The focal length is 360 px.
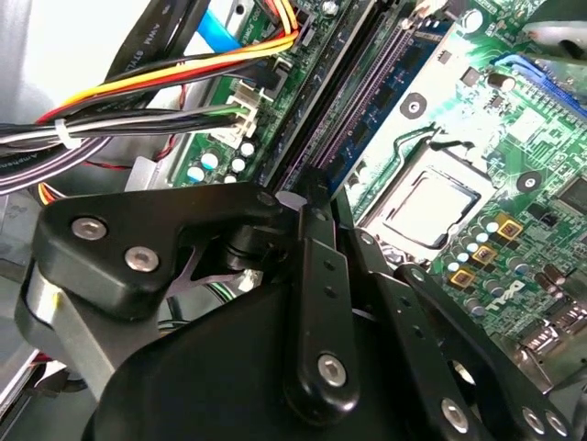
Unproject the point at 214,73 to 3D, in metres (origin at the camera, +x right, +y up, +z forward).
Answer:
(-0.024, 0.044, 0.110)

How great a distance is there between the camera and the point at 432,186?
0.177m

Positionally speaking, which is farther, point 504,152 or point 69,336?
point 504,152

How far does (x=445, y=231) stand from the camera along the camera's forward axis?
0.621ft

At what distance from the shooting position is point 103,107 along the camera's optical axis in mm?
113

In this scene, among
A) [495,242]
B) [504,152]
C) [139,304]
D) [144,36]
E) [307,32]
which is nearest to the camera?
[139,304]

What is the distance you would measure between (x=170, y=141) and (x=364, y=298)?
12.5 cm

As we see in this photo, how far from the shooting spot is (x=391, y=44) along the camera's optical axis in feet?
0.466

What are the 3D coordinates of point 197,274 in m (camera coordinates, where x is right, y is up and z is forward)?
(-0.028, -0.016, 0.107)

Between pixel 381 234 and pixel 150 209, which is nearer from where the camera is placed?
pixel 150 209

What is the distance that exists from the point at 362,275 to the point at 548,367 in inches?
7.60

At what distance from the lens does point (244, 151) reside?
16.1cm

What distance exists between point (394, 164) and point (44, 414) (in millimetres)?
228

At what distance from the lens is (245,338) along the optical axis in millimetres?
71

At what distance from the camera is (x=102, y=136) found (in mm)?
114

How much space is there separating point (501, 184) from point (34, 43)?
9.19 inches

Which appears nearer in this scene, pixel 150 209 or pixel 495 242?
pixel 150 209

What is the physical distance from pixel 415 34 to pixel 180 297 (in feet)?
0.631

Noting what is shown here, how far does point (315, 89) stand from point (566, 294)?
199 mm

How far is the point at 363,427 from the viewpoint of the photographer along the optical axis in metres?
0.064

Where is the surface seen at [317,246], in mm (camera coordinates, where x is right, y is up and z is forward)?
(7, -8, 99)

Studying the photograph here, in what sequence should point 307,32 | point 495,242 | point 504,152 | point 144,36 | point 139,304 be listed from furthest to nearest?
1. point 495,242
2. point 504,152
3. point 307,32
4. point 144,36
5. point 139,304

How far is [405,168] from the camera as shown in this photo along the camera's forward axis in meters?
0.174
